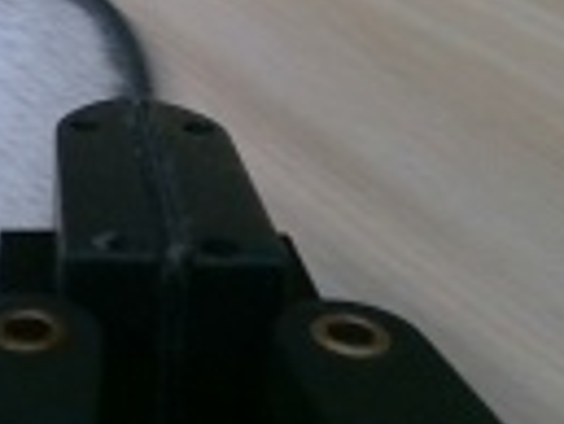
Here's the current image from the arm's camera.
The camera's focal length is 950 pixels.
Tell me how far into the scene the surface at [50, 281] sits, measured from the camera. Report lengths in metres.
0.09 metres
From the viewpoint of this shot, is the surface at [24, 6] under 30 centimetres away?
yes
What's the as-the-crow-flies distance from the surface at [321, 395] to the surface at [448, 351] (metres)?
0.08 metres
